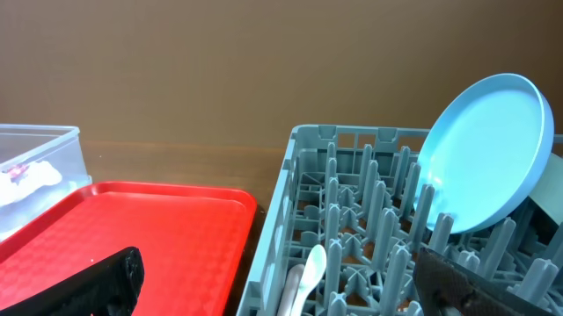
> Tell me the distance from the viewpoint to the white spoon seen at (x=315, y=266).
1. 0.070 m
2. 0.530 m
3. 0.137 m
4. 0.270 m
4. 0.270 m
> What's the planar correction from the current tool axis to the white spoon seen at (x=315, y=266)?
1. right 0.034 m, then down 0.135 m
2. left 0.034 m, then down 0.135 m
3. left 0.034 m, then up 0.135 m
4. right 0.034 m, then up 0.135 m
1. right 0.034 m, then down 0.135 m
